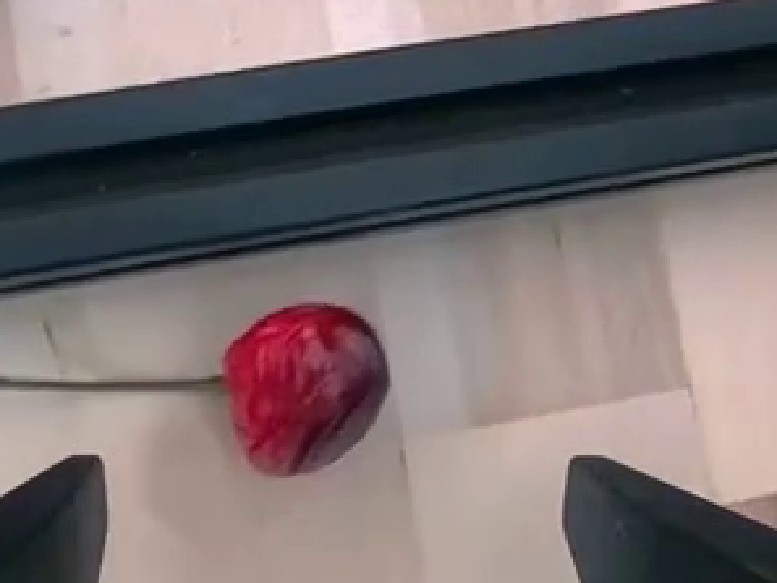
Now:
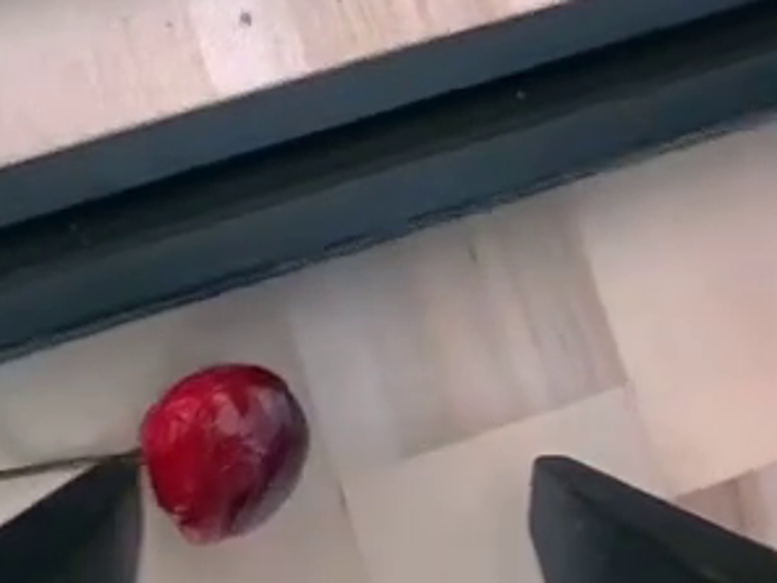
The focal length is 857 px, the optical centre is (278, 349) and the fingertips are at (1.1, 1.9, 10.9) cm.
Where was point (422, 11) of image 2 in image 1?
[537, 2]
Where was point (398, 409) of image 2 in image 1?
[471, 373]
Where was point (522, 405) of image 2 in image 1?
[586, 392]
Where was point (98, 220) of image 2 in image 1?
[212, 152]
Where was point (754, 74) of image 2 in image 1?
out of view
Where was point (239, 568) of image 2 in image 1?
[302, 505]
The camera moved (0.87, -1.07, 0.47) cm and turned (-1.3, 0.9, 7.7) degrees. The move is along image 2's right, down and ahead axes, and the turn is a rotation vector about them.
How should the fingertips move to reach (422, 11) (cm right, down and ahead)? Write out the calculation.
In image 1: (537, 2)
Lens distortion: small
Without the rotation = (537, 2) rotated by (1.3, -0.9, -7.7) degrees = (475, -50)
Shift in y = -50 - 11 = -61 px
Pixels from centre = -50 - 349 = -399 px
Depth = (focal length × move down - pixels from centre × move ahead) / shift = (857 × (-1.07) - (-399) × 0.47) / (-61) = (-916.99 - (-187.53)) / (-61) = -729.46 / (-61) = 12.0 cm
Right of the camera = (x - centre x) × depth / focal length = (422 - 278) × 12.0 / 857 = 2.0 cm
Down from the camera = (y - centre y) × depth / focal length = (11 - 349) × 12.0 / 857 = -4.7 cm
Offset = (right, down, depth) - fingertips = (2.0, -4.7, 12.0) - (1.1, 1.9, 10.9) = (0.9, -6.6, 1.1) cm
Would closing now pinch that exact spot? no
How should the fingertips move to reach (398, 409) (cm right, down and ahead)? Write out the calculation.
In image 1: (471, 373)
Lens distortion: small
Without the rotation = (471, 373) rotated by (1.3, -0.9, -7.7) degrees = (457, 328)
Shift in y = 328 - 409 = -81 px
Pixels from centre = 328 - 349 = -21 px
Depth = (focal length × move down - pixels from centre × move ahead) / shift = (857 × (-1.07) - (-21) × 0.47) / (-81) = (-916.99 - (-9.87)) / (-81) = -907.12 / (-81) = 11.2 cm
Right of the camera = (x - centre x) × depth / focal length = (398 - 278) × 11.2 / 857 = 1.6 cm
Down from the camera = (y - centre y) × depth / focal length = (409 - 349) × 11.2 / 857 = 0.8 cm
Offset = (right, down, depth) - fingertips = (1.6, 0.8, 11.2) - (1.1, 1.9, 10.9) = (0.5, -1.1, 0.3) cm
Would closing now pinch that exact spot? maybe
